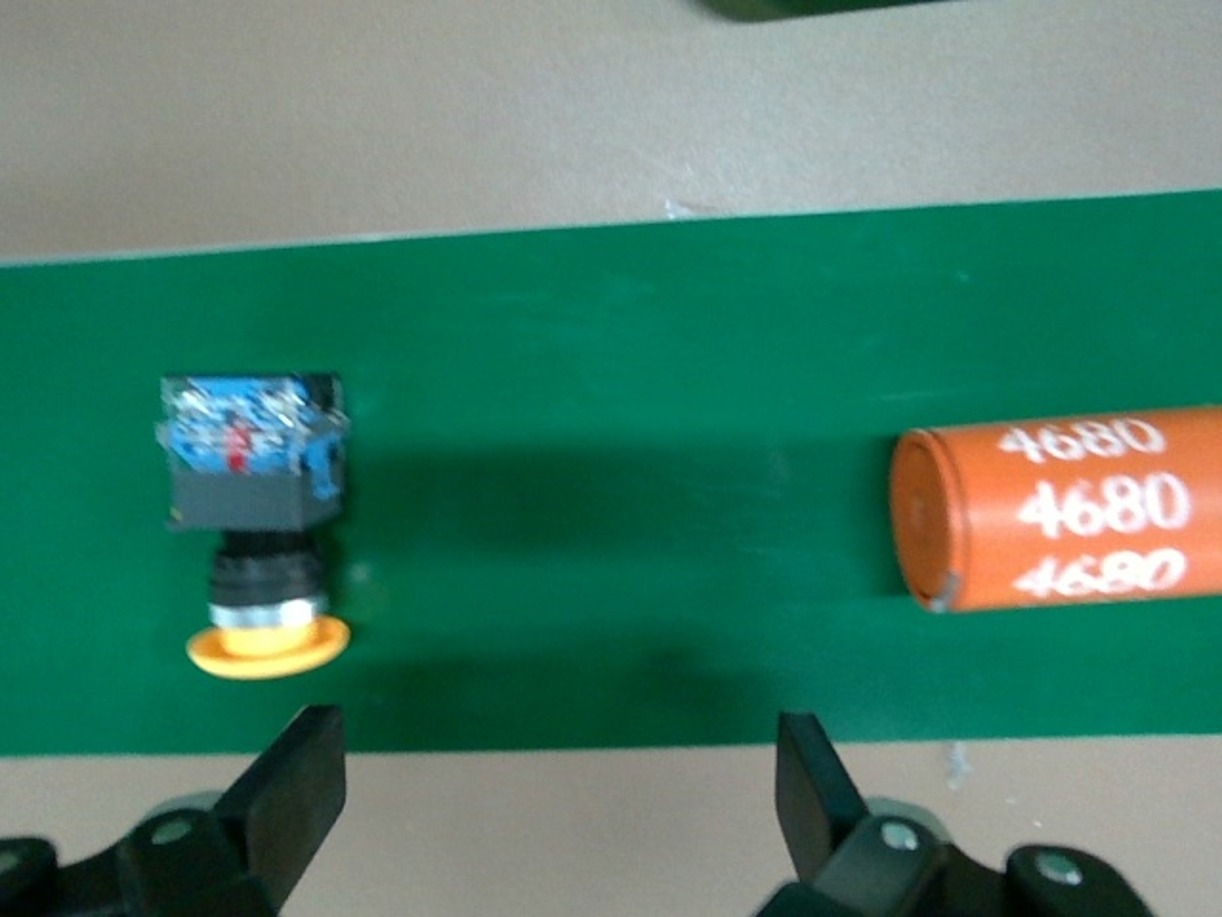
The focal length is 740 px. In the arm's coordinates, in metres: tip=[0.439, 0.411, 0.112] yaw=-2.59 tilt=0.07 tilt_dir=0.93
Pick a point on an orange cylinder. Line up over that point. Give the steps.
Orange cylinder: at (1096, 507)
Spot straight below the gripper: (587, 647)
Error right in the picture ≈ 0.119 m
Error up in the picture ≈ 0.048 m
Picture right, in the arm's axes = (cos(yaw), sin(yaw)) = (cos(-2.59), sin(-2.59)) = (-0.852, -0.524)
Picture up, in the arm's axes = (-sin(yaw), cos(yaw)) = (0.524, -0.852)
Move = error right * picture right + error up * picture up = 0.119 * (-0.852, -0.524) + 0.048 * (0.524, -0.852) = (-0.076, -0.103) m
Target = tip + move = (0.439, 0.411) + (-0.076, -0.103) = (0.363, 0.308) m
Distance to move = sqrt((-0.076)^2 + (-0.103)^2) = 0.128 m
Already lined up (within 0.02 m)? 0.128 >= 0.02, so no
